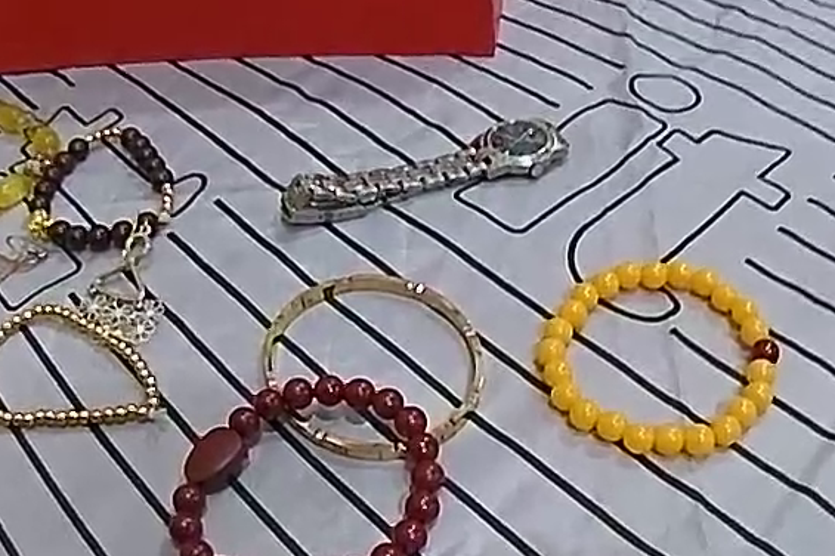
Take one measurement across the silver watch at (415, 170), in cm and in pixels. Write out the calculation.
Actual span ≈ 9.3 cm
Opposite edges: (280, 200), (564, 139)
Span in the image = √((564 − 280)² + (200 − 139)²) = 290 px
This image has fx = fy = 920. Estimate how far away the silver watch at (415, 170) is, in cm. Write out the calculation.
Distance from the camera = focal length × actual span ÷ span in the image = 920 × 9.3 ÷ 290 = 29.5 cm
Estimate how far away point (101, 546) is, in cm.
20.8
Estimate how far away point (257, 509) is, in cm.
21.3
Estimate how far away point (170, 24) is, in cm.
33.9
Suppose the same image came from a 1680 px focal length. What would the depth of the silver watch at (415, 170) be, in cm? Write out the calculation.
Distance from the camera = focal length × actual span ÷ span in the image = 1680 × 9.3 ÷ 290 = 53.9 cm
